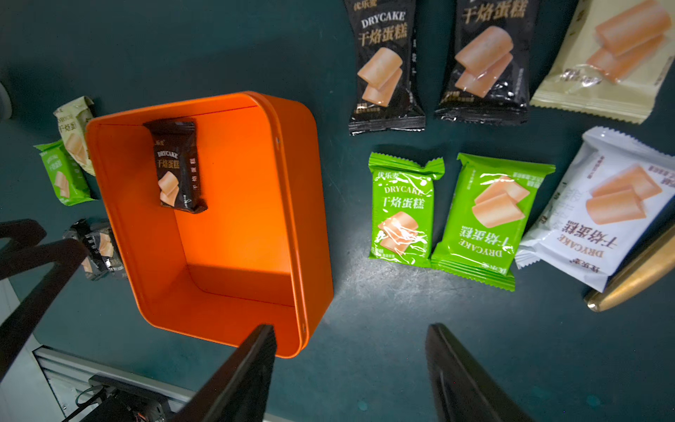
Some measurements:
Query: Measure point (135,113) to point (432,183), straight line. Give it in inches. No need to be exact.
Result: around 9 in
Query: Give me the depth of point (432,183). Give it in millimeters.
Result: around 162 mm
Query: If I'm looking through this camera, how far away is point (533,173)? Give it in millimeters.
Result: around 144 mm
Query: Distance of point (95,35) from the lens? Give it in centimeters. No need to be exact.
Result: around 25 cm
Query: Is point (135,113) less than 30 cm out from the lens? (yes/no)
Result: yes
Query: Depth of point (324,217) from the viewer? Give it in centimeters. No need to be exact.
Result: around 21 cm
